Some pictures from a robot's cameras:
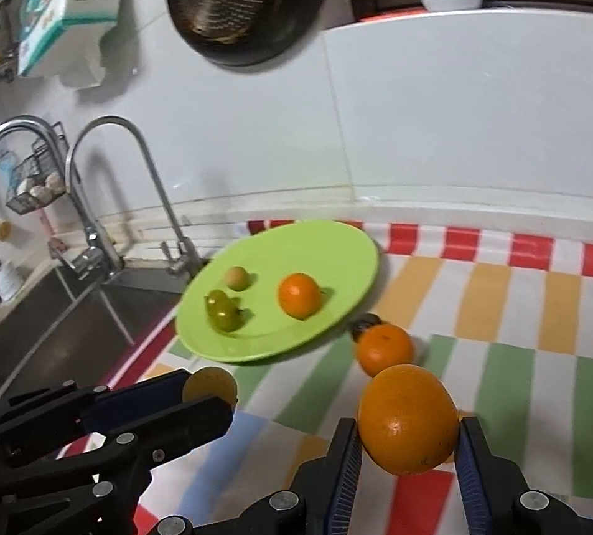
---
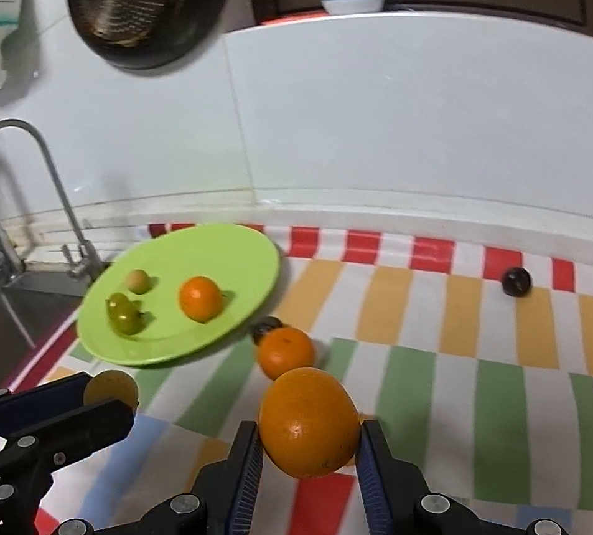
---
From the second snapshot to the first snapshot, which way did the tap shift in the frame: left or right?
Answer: right
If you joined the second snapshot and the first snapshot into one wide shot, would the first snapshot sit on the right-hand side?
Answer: no
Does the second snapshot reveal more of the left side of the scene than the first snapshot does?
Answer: no
